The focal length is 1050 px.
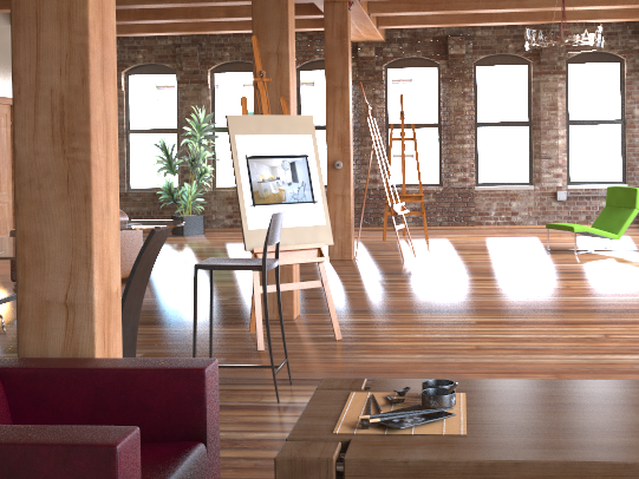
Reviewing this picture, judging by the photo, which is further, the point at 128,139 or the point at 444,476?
the point at 128,139

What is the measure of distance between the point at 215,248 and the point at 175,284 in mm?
3949

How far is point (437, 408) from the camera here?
119 inches

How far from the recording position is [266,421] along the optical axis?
202 inches

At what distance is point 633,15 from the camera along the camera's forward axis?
14624 millimetres

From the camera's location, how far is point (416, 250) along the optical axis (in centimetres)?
1353

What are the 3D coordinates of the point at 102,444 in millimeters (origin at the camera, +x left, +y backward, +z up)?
(529, -2612, -496)

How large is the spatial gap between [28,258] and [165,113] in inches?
562

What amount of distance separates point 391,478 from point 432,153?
1488 cm

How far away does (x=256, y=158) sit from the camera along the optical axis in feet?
23.6

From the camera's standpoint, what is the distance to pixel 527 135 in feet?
55.8

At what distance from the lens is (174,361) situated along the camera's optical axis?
3.60 metres

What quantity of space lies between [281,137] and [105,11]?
11.6 ft

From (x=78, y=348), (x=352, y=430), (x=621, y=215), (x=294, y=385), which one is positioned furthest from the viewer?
(x=621, y=215)

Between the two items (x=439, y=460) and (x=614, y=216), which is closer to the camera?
(x=439, y=460)

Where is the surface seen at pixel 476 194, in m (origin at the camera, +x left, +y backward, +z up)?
(-2.57, -17.03, 0.75)

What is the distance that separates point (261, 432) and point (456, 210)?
12.5 metres

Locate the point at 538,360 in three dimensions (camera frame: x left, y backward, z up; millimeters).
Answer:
(-1336, -6431, -736)

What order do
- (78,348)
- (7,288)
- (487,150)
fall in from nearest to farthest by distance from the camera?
(78,348) → (7,288) → (487,150)

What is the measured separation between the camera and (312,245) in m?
7.25

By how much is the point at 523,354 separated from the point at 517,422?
382cm

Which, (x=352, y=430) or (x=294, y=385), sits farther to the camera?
(x=294, y=385)

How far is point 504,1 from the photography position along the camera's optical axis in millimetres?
13426
